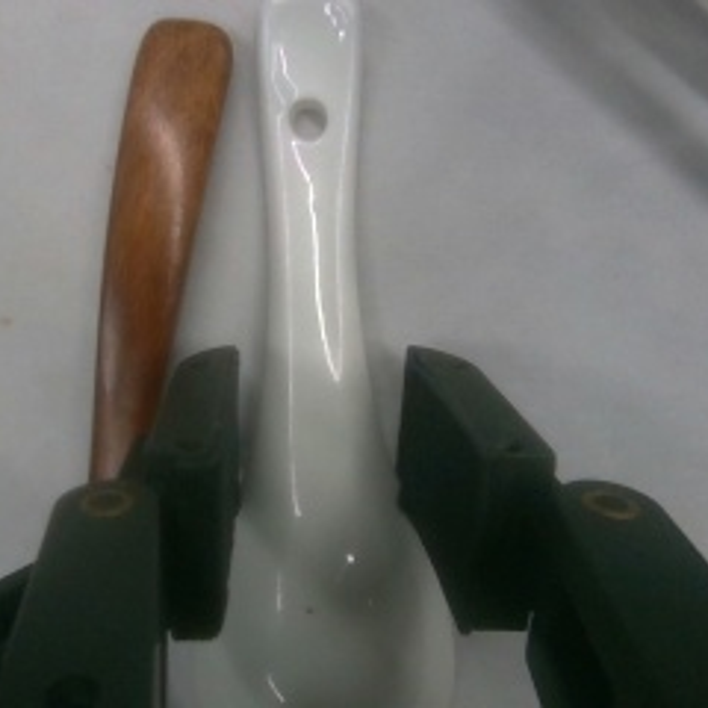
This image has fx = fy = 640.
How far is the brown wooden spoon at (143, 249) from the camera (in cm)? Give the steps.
Real size ≈ 1.4 cm
Edge pixels: (107, 242), (191, 259)
Size in the image = sqrt((191 - 107)^2 + (259 - 242)^2) = 86 px
Distance = focal length * real size / size in the image = 640 * 1.4 / 86 = 10.4 cm
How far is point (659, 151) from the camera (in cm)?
11.0
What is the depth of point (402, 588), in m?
0.09
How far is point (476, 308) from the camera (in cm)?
11.2
